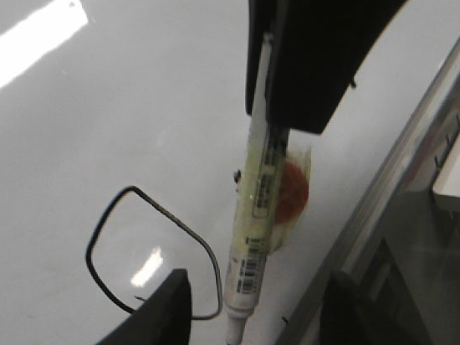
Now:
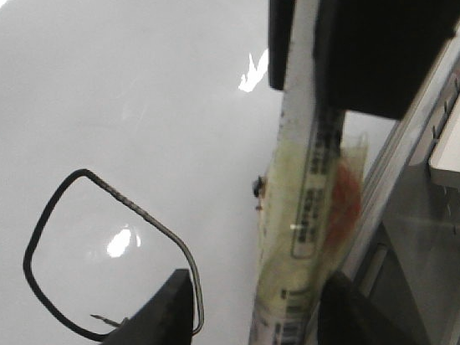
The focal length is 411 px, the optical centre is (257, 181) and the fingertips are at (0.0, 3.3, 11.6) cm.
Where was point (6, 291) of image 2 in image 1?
[73, 275]
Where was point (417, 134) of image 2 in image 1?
[409, 161]
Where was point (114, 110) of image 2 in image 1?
[153, 140]
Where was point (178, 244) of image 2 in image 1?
[203, 245]
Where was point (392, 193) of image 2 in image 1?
[386, 210]
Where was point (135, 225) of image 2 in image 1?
[171, 229]
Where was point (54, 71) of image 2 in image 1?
[110, 111]
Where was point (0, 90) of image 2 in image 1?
[71, 125]
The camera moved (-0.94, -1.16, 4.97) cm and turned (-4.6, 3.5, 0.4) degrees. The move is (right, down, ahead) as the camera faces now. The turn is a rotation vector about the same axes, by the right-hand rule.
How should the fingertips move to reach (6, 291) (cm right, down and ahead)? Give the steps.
Match in image 1: (73, 275)
Lens distortion: small
Without the rotation = (73, 275) rotated by (4.6, -3.5, -0.4) degrees = (46, 244)
Disparity in y = 244 - 291 = -47 px
Pixels from centre = 244 - 181 = 63 px
Depth = (focal length × move down - pixels from centre × move ahead) / disparity = (411 × (-1.16) - 63 × 4.97) / (-47) = (-476.76 - 313.11) / (-47) = -789.87 / (-47) = 16.8 cm
Right of the camera ≈ -10.1 cm
Down from the camera ≈ 4.4 cm
Offset = (right, down, depth) - fingertips = (-10.1, 4.4, 16.8) - (0.0, 3.3, 11.6) = (-10.1, 1.1, 5.2) cm
Between the fingers? no
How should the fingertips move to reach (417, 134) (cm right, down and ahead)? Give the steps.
Match in image 1: (409, 161)
Lens distortion: small
Without the rotation = (409, 161) rotated by (4.6, -3.5, -0.4) degrees = (382, 127)
Disparity in x = 382 - 417 = -35 px
Pixels from centre = 382 - 257 = 125 px
Depth = (focal length × move right - pixels from centre × move ahead) / disparity = (411 × (-0.94) - 125 × 4.97) / (-35) = (-386.34 - 621.25) / (-35) = -1007.59 / (-35) = 28.8 cm
Right of the camera = (x - centre x) × depth / focal length = (417 - 257) × 28.8 / 411 = 11.2 cm
Down from the camera = (y - centre y) × depth / focal length = (134 - 181) × 28.8 / 411 = -3.3 cm
Offset = (right, down, depth) - fingertips = (11.2, -3.3, 28.8) - (0.0, 3.3, 11.6) = (11.2, -6.6, 17.2) cm
Between the fingers? no
